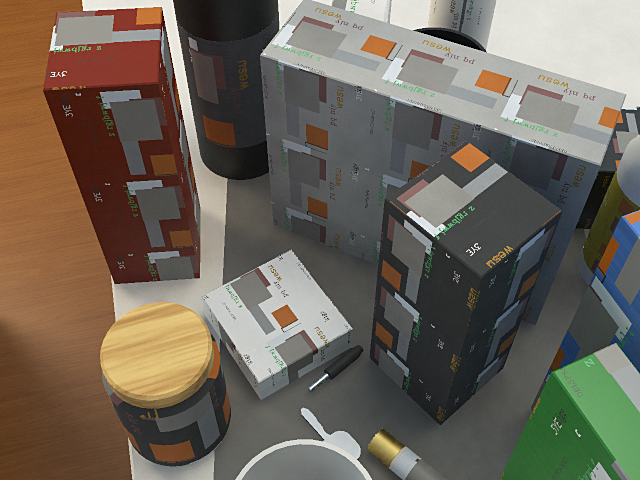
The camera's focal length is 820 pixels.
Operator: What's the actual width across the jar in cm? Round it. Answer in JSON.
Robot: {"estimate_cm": 7}
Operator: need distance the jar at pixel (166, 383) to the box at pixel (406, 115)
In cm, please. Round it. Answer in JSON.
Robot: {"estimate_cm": 22}
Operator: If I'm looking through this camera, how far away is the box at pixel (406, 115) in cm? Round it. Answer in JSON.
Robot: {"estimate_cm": 51}
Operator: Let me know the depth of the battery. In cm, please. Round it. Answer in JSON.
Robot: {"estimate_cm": 53}
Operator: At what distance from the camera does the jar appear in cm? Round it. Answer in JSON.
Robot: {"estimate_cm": 47}
